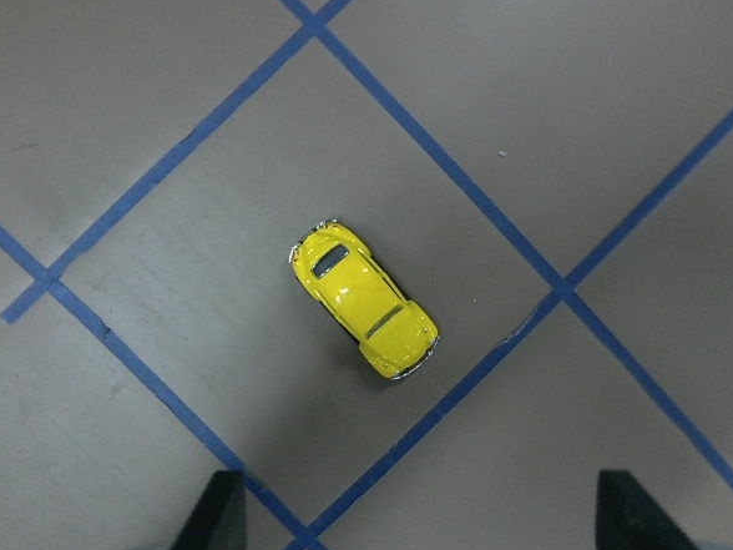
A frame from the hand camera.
* **true distance the spot at pixel (540, 514) to the spot at pixel (405, 528):** 9 centimeters
* **depth reading for the spot at pixel (405, 528):** 40 centimeters
* **sensor-to-spot at pixel (731, 480) distance:** 41 centimeters
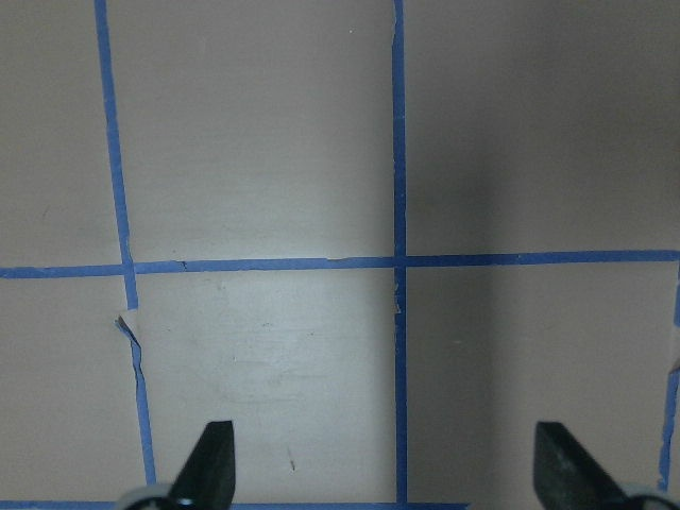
* **true distance the spot at pixel (277, 20) to the spot at pixel (220, 119):** 9 centimeters
* **depth reading for the spot at pixel (277, 20):** 40 centimeters
* **sensor-to-spot at pixel (361, 198) distance:** 42 centimeters
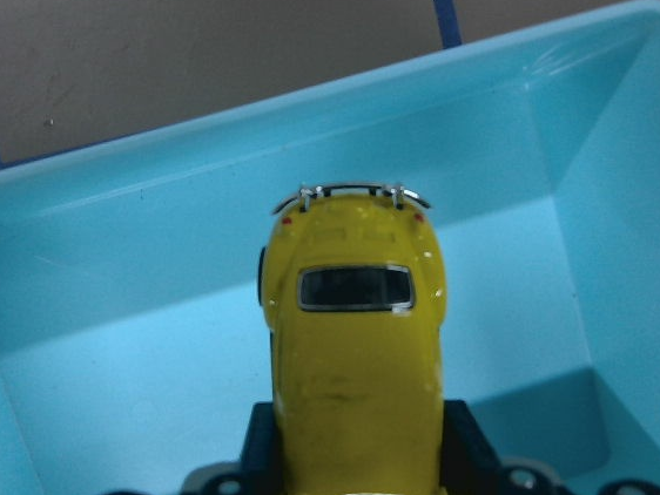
* **true distance the spot at pixel (525, 392) to the spot at pixel (80, 413):** 24 centimeters
* **depth reading for the spot at pixel (7, 150):** 26 centimeters
* **sensor-to-spot at pixel (80, 413) distance:** 28 centimeters
